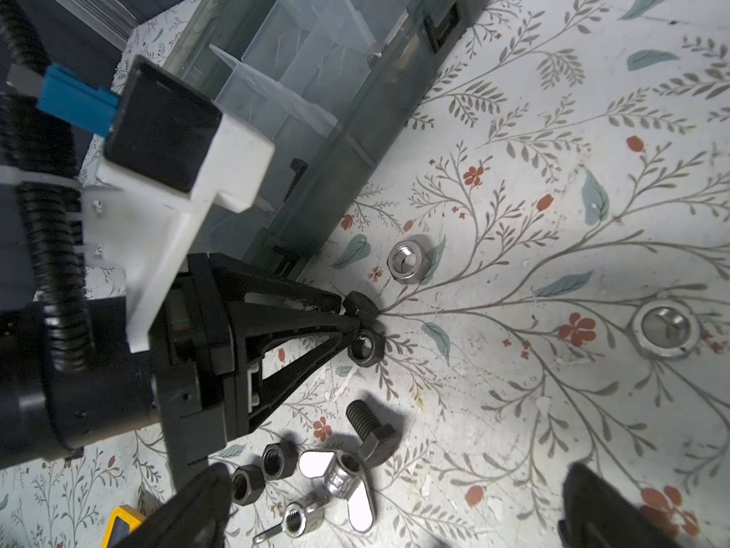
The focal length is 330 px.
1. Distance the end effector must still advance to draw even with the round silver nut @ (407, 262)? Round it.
0.14 m more.
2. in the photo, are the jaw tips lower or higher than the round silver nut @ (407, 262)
The jaw tips are lower in the photo.
